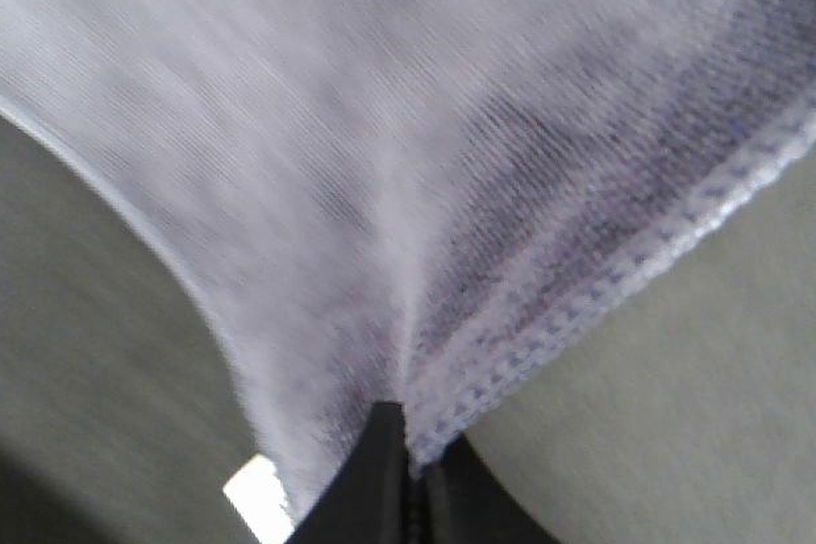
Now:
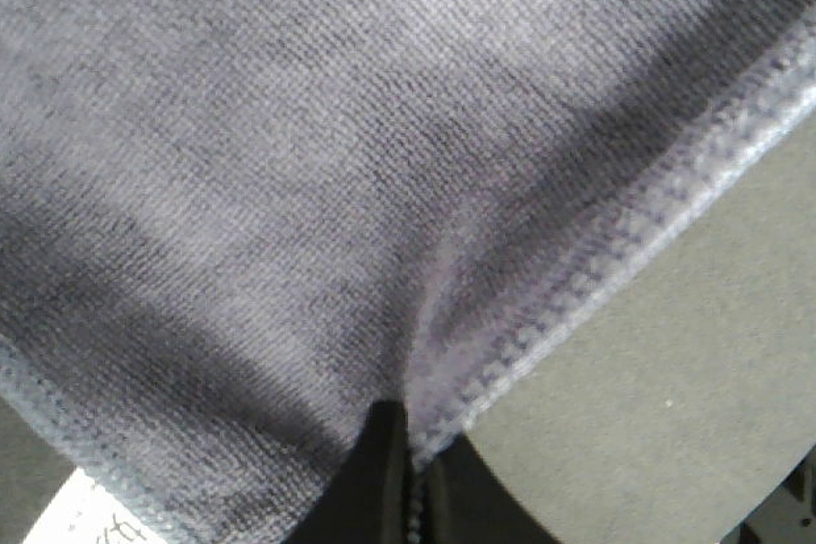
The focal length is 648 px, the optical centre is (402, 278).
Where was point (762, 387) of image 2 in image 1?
out of view
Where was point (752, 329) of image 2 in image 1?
out of view
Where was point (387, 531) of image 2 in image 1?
on the gripper
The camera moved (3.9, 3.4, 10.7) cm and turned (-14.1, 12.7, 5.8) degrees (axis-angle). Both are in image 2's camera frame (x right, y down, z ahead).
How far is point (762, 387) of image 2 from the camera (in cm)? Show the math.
Same point in image 1: out of view, so can't triangulate
Depth ≈ 20.7 cm
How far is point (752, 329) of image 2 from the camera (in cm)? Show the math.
Same point in image 1: out of view, so can't triangulate
Depth ≈ 19.4 cm
